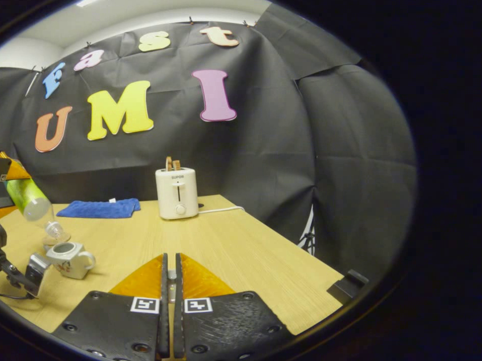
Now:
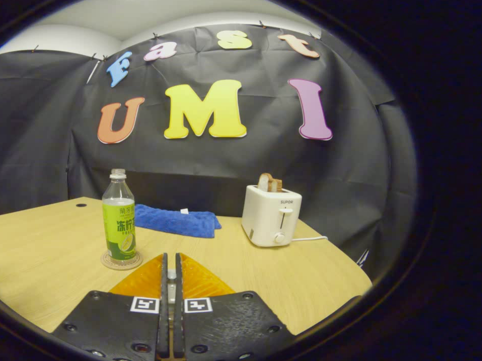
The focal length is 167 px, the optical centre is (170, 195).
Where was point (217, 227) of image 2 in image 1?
[136, 209]
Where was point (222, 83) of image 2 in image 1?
[133, 85]
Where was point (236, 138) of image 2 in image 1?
[146, 131]
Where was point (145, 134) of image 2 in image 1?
[73, 139]
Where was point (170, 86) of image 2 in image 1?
[92, 93]
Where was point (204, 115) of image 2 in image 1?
[118, 115]
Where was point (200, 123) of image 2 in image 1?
[115, 122]
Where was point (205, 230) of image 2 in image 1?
[124, 212]
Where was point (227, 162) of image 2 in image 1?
[140, 153]
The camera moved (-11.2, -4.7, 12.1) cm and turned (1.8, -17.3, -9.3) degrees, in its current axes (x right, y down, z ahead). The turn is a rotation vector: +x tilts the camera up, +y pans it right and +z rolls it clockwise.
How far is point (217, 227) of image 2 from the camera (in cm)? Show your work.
In image 1: (136, 209)
Lens distortion: too large to triangulate
Estimated depth ≈ 55.2 cm
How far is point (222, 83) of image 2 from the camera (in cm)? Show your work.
In image 1: (133, 85)
Lens distortion: too large to triangulate
Estimated depth ≈ 58.2 cm
